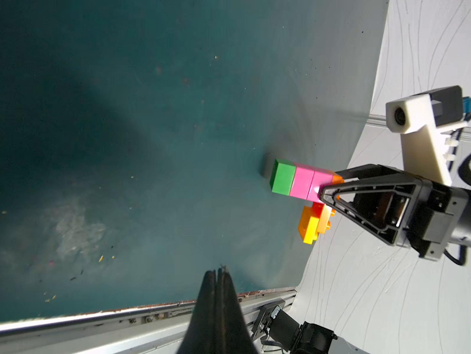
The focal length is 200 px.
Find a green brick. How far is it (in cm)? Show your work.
Pixel: (283, 168)
Opposite edges: (272, 174), (292, 179)
Apparent size = sqrt((292 - 272)^2 + (179 - 174)^2) = 21 px
Actual size: about 2.3 cm
Distance = focal length * actual size / apparent size = 200 * 2.3 / 21 = 21.9 cm
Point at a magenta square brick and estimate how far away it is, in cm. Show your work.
Pixel: (303, 173)
Opposite edges: (298, 197), (305, 166)
Apparent size = sqrt((305 - 298)^2 + (197 - 166)^2) = 32 px
Actual size: about 3.3 cm
Distance = focal length * actual size / apparent size = 200 * 3.3 / 32 = 20.6 cm
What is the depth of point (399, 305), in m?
0.607
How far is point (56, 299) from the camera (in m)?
0.105
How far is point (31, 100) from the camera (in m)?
0.076
